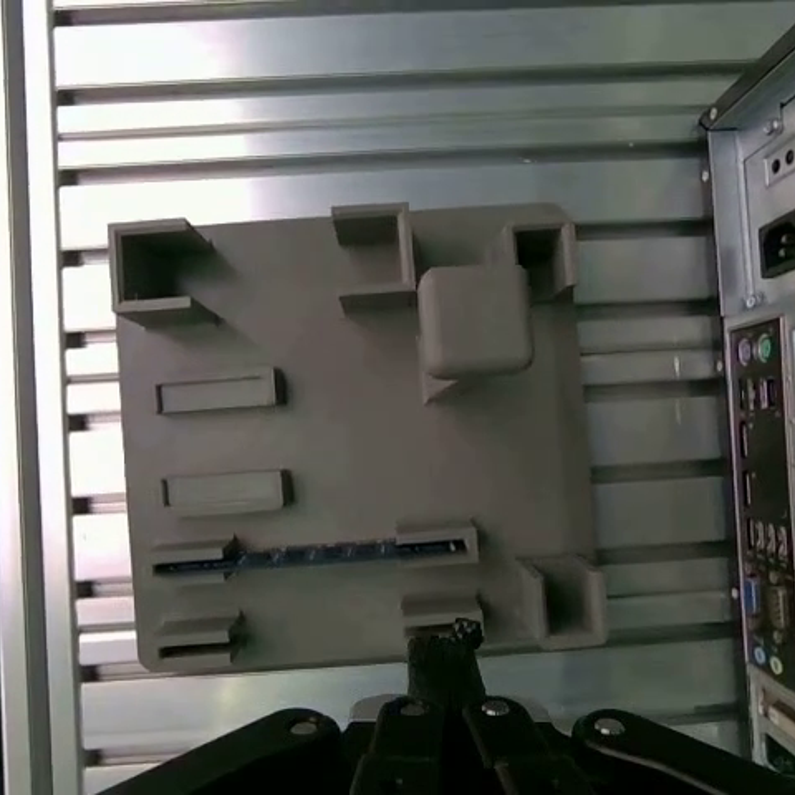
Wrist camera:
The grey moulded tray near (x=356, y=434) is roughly 22 cm across.
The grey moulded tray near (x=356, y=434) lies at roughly 31 cm from the camera.
